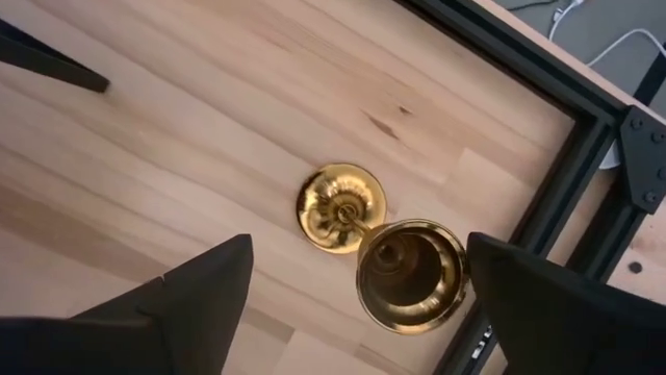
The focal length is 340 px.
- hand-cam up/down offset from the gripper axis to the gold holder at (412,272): 0.6 centimetres down.
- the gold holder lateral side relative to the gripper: Right.
